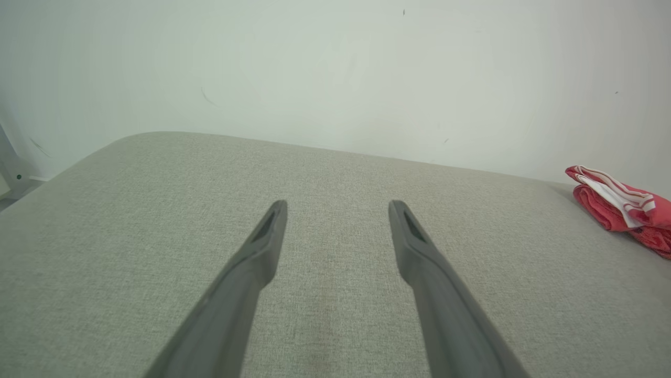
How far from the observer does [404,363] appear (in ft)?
0.544

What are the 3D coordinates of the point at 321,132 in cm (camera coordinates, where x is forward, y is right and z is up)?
(59.0, -2.6, 11.4)

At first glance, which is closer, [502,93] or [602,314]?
[602,314]

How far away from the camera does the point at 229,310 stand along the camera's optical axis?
0.063 metres

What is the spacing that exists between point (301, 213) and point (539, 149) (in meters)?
0.673

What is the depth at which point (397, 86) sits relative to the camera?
543 millimetres

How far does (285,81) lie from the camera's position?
1.751ft

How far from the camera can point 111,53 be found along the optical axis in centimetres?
49.9

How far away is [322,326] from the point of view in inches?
6.98

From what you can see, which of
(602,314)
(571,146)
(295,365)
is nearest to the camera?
(295,365)

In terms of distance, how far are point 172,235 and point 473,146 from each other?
644 mm

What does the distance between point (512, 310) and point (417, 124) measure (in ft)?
1.479

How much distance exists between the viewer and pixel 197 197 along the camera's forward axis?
27.1 centimetres

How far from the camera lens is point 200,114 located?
0.564m

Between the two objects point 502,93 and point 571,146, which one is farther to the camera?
point 571,146

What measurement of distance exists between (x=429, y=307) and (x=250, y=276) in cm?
5.1

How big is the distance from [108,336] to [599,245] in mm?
513

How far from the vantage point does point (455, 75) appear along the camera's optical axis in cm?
53.3

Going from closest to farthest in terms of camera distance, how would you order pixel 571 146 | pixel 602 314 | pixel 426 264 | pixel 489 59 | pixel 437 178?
1. pixel 426 264
2. pixel 602 314
3. pixel 437 178
4. pixel 489 59
5. pixel 571 146

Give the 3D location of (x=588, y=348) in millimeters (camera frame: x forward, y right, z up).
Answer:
(190, 211, -138)

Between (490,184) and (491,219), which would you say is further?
(490,184)

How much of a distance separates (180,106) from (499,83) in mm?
708

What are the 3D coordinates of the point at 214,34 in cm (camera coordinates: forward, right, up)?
(48.8, -23.1, 28.7)
